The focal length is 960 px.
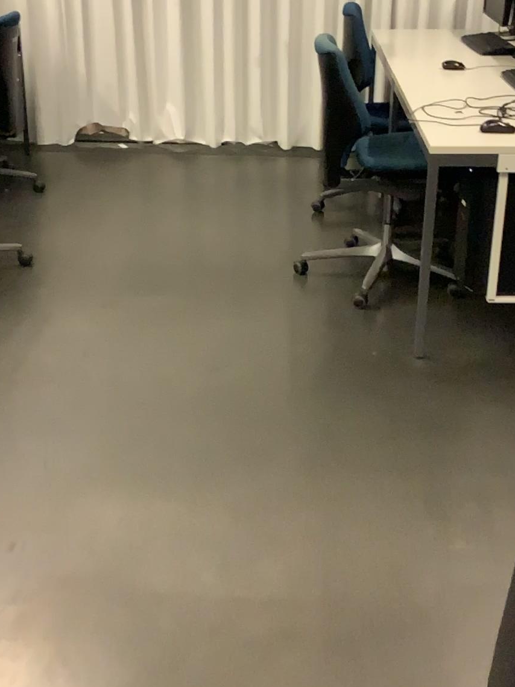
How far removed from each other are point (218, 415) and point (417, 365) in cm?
70

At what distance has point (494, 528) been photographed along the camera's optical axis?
2403 millimetres

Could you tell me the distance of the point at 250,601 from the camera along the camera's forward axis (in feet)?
7.18

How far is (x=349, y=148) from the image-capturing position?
357 cm

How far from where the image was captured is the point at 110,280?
149 inches

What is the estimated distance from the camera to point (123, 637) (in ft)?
6.85

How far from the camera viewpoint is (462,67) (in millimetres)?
3976

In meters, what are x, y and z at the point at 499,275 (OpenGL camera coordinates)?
(0.79, 0.22, -3.15)

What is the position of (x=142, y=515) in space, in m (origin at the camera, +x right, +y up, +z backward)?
(-0.29, -0.43, -2.46)

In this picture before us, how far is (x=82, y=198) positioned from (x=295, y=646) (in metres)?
3.09

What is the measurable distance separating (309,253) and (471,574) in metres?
2.03

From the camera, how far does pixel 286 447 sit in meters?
2.75

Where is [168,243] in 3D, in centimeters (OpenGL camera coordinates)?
(-38, 43, -415)

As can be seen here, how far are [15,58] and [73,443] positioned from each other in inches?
104

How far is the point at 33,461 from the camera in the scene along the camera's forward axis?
2.66 metres

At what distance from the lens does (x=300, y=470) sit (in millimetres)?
2648
